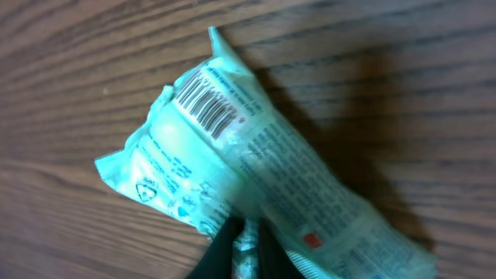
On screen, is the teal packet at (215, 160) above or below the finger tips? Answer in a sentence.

The teal packet at (215, 160) appears above the finger tips in the frame.

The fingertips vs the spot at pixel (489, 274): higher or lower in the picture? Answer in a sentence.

The fingertips are higher in the picture.

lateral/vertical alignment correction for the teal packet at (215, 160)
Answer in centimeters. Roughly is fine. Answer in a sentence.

The move is 1 centimetre to the left and 3 centimetres up.

